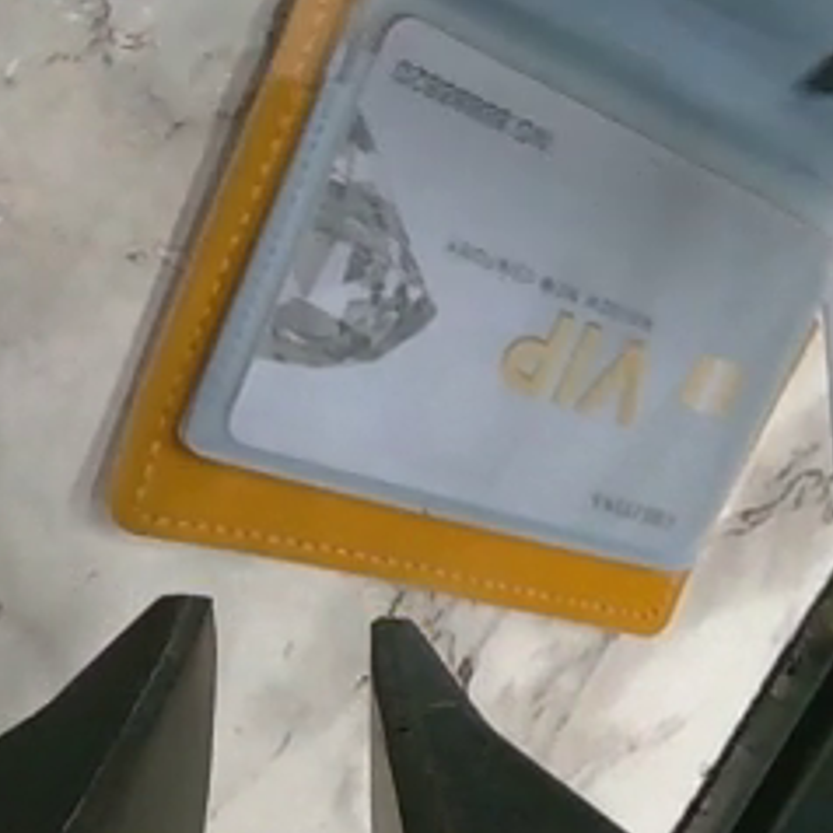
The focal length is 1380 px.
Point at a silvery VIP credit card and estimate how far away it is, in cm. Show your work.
Pixel: (519, 323)
Endpoints: (431, 511), (607, 122)
Size in pixels = √((607 - 431)² + (511 - 122)²) = 427 px
Physical size ≈ 5.6 cm
Distance = focal length · physical size / size in pixels = 1380 · 5.6 / 427 = 18.1 cm
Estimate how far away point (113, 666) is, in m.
0.12
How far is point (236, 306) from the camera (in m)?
0.16
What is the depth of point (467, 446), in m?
0.19
